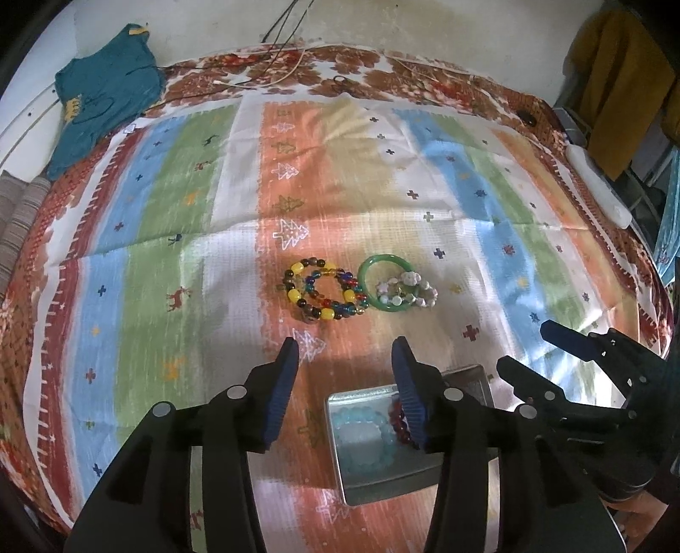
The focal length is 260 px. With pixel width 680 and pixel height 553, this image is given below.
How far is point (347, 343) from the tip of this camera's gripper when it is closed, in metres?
0.138

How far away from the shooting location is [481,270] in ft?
1.096

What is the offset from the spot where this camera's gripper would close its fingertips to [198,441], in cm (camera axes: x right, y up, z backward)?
(-4.2, -1.1, 7.5)

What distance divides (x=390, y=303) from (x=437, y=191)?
0.225 meters

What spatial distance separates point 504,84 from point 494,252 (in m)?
1.011

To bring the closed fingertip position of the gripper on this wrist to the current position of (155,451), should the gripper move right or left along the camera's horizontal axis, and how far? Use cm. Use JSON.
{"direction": "left", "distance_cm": 5.1}

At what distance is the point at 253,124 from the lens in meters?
0.423

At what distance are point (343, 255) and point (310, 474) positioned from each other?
0.808ft

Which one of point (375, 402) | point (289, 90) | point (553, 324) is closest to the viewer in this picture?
point (553, 324)

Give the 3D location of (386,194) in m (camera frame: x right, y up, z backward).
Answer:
(0.062, 0.129, -0.374)

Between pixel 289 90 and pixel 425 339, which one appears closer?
pixel 425 339

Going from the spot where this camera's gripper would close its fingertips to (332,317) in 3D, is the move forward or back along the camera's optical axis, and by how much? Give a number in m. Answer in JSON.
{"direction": "forward", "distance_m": 0.141}

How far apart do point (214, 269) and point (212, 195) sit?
5.03 inches

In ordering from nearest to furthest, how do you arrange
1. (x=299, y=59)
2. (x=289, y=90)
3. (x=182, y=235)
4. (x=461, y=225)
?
(x=182, y=235), (x=461, y=225), (x=289, y=90), (x=299, y=59)

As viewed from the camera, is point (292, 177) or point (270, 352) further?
point (292, 177)

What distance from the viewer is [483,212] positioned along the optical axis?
0.387m

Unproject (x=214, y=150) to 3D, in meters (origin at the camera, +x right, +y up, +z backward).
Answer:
(-0.228, 0.228, -0.376)

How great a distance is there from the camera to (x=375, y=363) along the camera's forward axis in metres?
0.258

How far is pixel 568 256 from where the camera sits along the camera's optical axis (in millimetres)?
400

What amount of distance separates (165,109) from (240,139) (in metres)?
0.345

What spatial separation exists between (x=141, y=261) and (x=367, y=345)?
0.298m

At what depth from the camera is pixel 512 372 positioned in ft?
0.445

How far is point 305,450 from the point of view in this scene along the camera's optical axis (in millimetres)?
201

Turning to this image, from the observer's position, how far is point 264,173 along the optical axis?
0.363 meters

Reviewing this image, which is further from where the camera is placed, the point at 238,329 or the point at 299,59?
the point at 299,59

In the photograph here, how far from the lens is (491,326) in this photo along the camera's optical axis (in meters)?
0.284

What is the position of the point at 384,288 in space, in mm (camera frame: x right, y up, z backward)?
(46, -9, -301)
